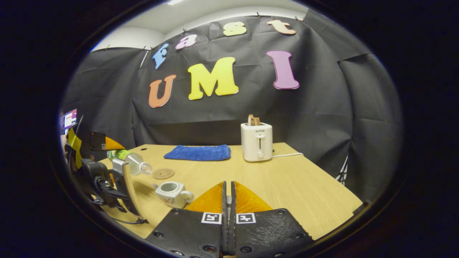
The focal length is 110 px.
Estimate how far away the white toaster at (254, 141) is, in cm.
45.1
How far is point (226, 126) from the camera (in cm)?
69.1
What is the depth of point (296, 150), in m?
0.618
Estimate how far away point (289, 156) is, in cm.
46.4
